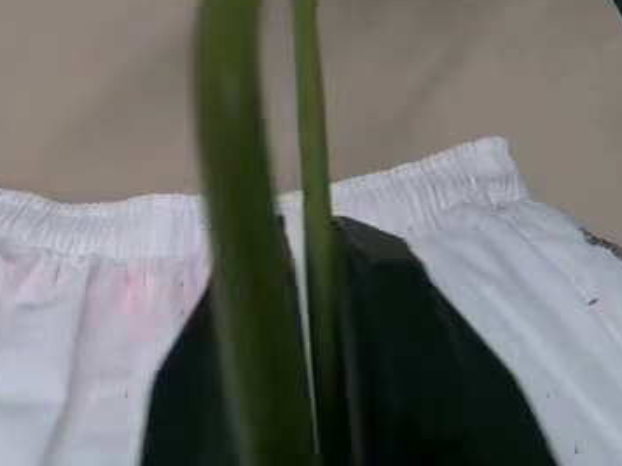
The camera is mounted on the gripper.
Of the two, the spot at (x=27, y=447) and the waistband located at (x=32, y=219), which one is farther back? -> the waistband located at (x=32, y=219)
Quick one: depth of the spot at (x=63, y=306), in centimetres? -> 21.7 cm
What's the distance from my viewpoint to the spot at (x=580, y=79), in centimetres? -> 31.5 cm
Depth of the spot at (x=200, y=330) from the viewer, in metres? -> 0.075 m
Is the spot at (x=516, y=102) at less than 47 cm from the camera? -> yes
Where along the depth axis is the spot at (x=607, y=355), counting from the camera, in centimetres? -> 22.0 cm
